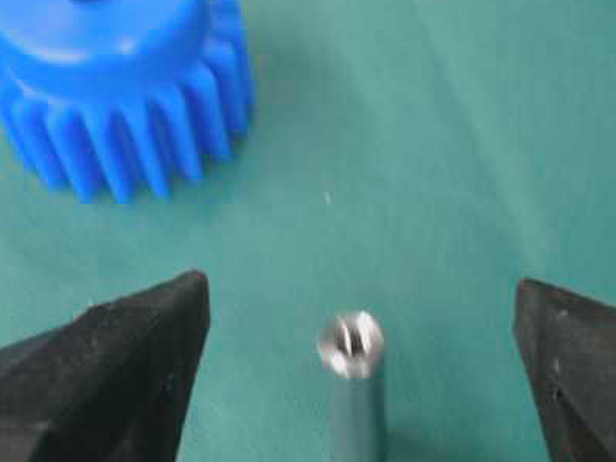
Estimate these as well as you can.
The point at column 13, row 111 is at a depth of 0.236 meters.
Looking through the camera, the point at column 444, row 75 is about 0.270 meters away.
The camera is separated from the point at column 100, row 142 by 0.235 meters.
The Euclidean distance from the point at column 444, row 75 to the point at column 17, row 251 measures 0.118 meters.
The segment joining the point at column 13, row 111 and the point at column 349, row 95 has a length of 0.085 meters.
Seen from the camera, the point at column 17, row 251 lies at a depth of 0.248 meters.
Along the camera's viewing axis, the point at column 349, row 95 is 0.268 meters out.
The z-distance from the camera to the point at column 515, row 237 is 0.239 meters.
